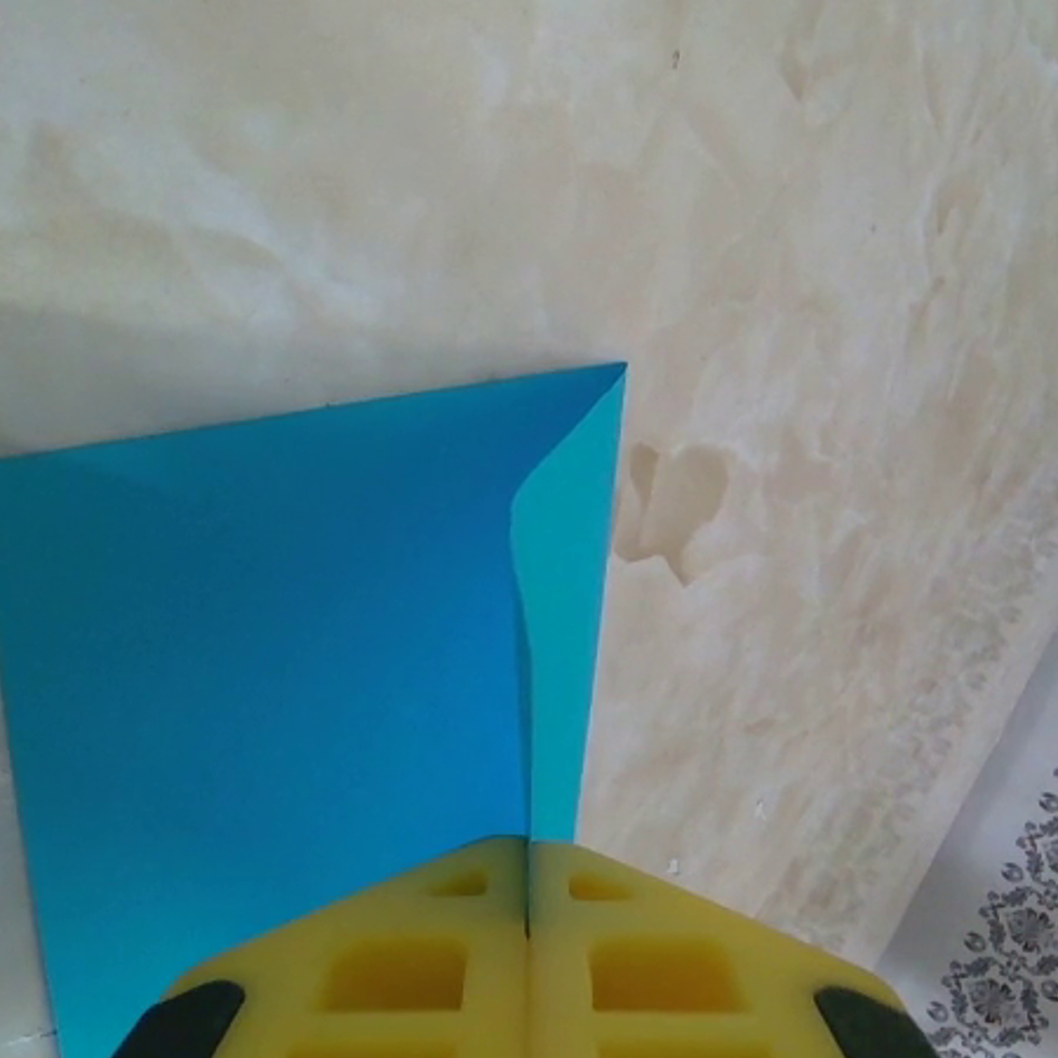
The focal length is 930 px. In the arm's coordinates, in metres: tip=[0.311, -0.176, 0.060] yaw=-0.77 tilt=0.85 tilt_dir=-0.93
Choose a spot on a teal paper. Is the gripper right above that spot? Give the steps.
Teal paper: pixel (297, 638)
Going straight down, the gripper lands at: (268, 691)
Error right in the picture ~ 0.006 m
Error up in the picture ~ 0.006 m
Picture right, in the arm's axes = (cos(yaw), sin(yaw)) = (cos(-0.77), sin(-0.77)) = (0.718, -0.696)
Picture up, in the arm's axes = (-sin(yaw), cos(yaw)) = (0.696, 0.718)
Move = error right * picture right + error up * picture up = 0.006 * (0.718, -0.696) + 0.006 * (0.696, 0.718) = (0.008, 0.000) m
New position = tip + move = (0.311, -0.176) + (0.008, 0.000) = (0.319, -0.176) m
Length of the move = sqrt(0.008**2 + 0.000**2) = 0.008 m
Lined up (within 0.02 m)? 0.008 < 0.02, so yes
